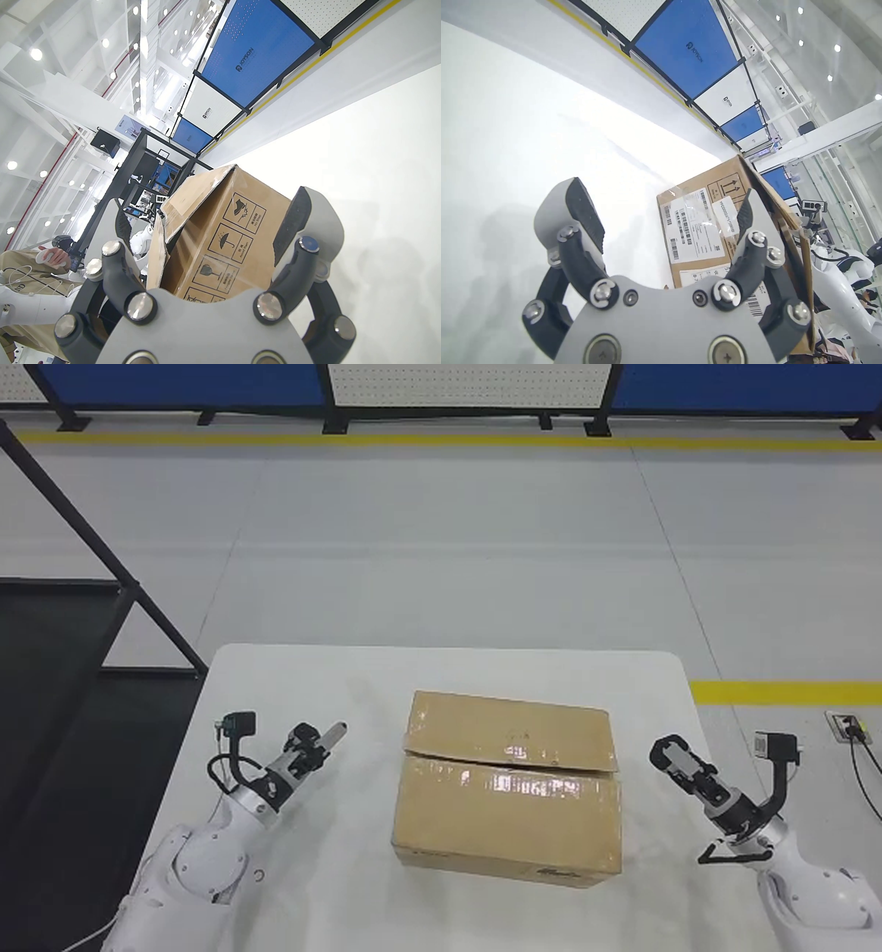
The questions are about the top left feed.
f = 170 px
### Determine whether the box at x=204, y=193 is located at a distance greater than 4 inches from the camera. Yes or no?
yes

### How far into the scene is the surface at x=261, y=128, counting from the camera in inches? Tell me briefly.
I'd estimate 92.2 inches.

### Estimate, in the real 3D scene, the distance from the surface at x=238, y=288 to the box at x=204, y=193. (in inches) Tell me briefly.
Best guess: 4.3 inches.

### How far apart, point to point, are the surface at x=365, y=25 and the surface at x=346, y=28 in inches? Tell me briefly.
Around 10.0 inches, point to point.

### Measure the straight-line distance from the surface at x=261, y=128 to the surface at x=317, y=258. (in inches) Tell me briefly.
That's roughly 95.9 inches.

